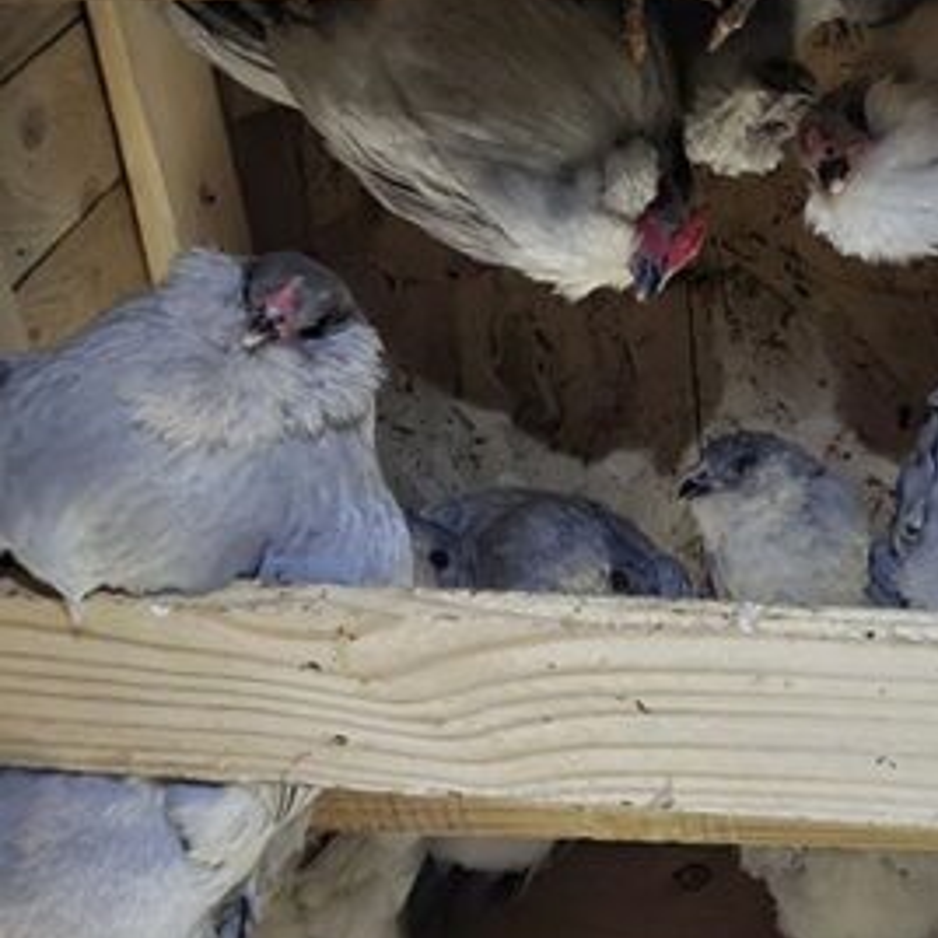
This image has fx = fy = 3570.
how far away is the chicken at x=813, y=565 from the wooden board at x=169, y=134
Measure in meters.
roughly 0.40 m
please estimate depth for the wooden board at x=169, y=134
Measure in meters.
roughly 1.85 m
